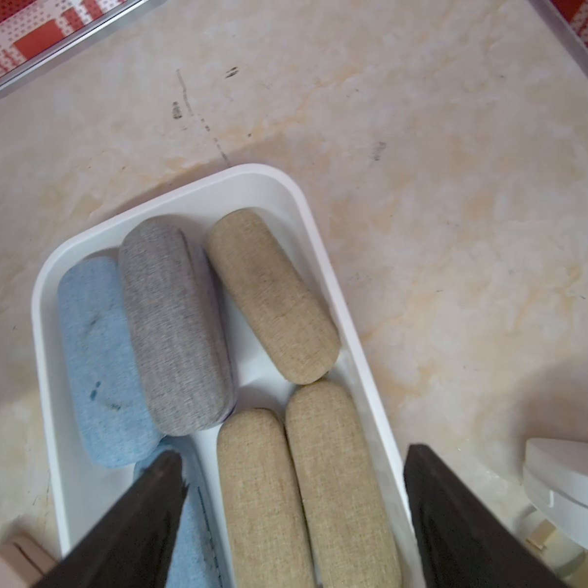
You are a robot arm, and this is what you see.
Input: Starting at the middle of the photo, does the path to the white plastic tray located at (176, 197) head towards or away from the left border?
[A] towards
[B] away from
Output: [A] towards
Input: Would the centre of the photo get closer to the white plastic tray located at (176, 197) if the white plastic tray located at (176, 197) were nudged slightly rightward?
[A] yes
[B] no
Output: [A] yes
